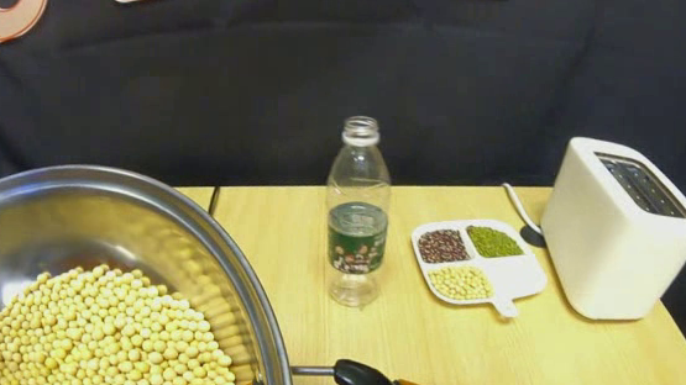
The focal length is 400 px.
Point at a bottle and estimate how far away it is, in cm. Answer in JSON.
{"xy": [359, 175], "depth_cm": 33.2}
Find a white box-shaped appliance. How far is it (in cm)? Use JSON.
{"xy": [622, 225], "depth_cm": 30.4}
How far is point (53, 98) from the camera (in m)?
0.571
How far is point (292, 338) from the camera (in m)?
0.389
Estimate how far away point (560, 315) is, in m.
0.380
